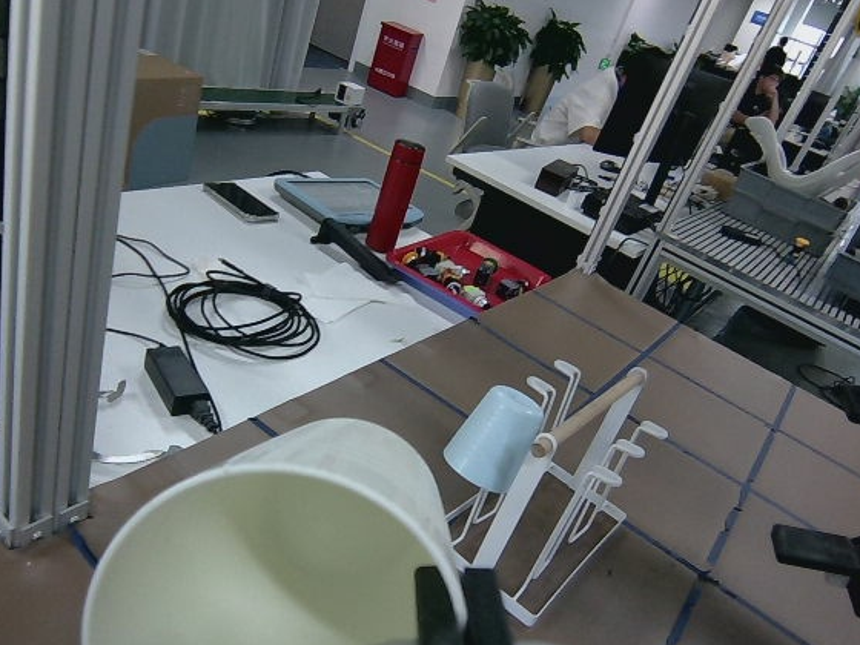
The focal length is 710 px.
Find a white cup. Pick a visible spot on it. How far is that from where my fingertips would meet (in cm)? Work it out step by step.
Where the fingertips would meet: pixel (465, 611), depth ≈ 16.0 cm
White cup: pixel (269, 567), depth ≈ 20.9 cm
Ahead = object depth - fingertip depth = 20.9 - 16.0 = 4.9 cm
Right of the fingertips ≈ -5.4 cm
Down from the fingertips ≈ 0.5 cm
Straight-line distance = √(ahead² + right² + down²) = √(4.9² + (-5.4)² + 0.5²) = 7.3 cm
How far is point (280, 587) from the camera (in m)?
0.208
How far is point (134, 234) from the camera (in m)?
1.259
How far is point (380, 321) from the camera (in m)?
1.257
